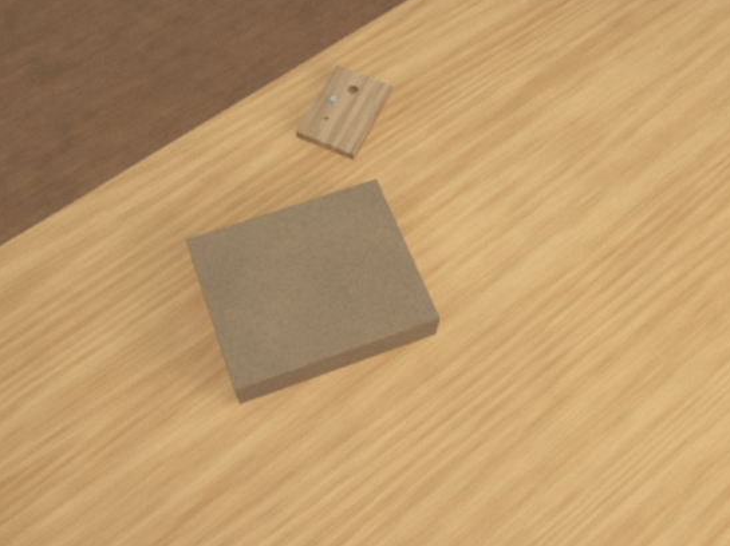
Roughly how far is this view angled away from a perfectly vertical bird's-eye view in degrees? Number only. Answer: 25
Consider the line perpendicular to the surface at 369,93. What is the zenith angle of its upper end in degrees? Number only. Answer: 0
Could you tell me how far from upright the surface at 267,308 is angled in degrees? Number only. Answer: 90
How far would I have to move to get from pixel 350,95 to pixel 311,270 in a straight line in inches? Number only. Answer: 8
